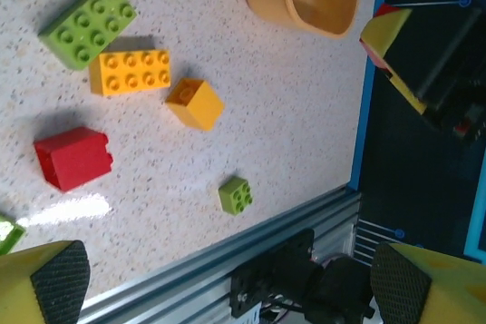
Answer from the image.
Tip to tip, the yellow brick @ [117, 72] measures about 65 mm.
The real-world width of the yellow brick @ [117, 72] is close to 30 mm.
Comparing how far the small square green lego @ [236, 198] and the yellow brick @ [117, 72] are from the camera, the farther is the small square green lego.
